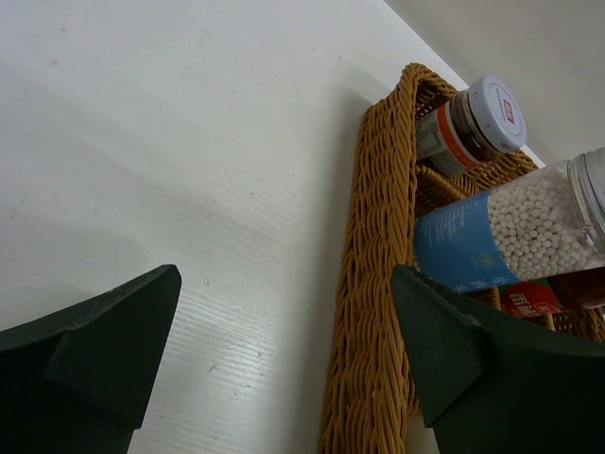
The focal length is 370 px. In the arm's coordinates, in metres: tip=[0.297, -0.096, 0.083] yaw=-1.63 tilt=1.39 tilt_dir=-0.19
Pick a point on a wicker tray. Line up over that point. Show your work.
Wicker tray: at (371, 394)
Where the gripper would land: (210, 309)
Error right in the image ≈ 0.076 m
Error up in the image ≈ -0.043 m
Image right, in the arm's axes = (cos(yaw), sin(yaw)) = (cos(-1.63), sin(-1.63)) = (-0.059, -0.998)
Image up, in the arm's axes = (-sin(yaw), cos(yaw)) = (0.998, -0.059)
Move = error right × image right + error up × image up = 0.076 × (-0.059, -0.998) + (-0.043) × (0.998, -0.059) = (-0.047, -0.073) m
Target = tip + move = (0.297, -0.096) + (-0.047, -0.073) = (0.250, -0.169) m
Distance to move = √((-0.047)² + (-0.073)²) = 0.087 m
Already lined up (within 0.02 m)? 0.087 ≥ 0.02, so no
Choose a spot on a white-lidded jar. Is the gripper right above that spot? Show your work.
White-lidded jar: at (477, 127)
Where the gripper would land: (210, 309)
Error right in the image ≈ 0.150 m
Error up in the image ≈ 0.137 m
Image right, in the arm's axes = (cos(yaw), sin(yaw)) = (cos(-1.63), sin(-1.63)) = (-0.059, -0.998)
Image up, in the arm's axes = (-sin(yaw), cos(yaw)) = (0.998, -0.059)
Move = error right × image right + error up × image up = 0.150 × (-0.059, -0.998) + 0.137 × (0.998, -0.059) = (0.128, -0.158) m
Target = tip + move = (0.297, -0.096) + (0.128, -0.158) = (0.425, -0.254) m
Distance to move = √(0.128² + (-0.158)²) = 0.203 m
Lined up (within 0.02 m)? 0.203 ≥ 0.02, so no
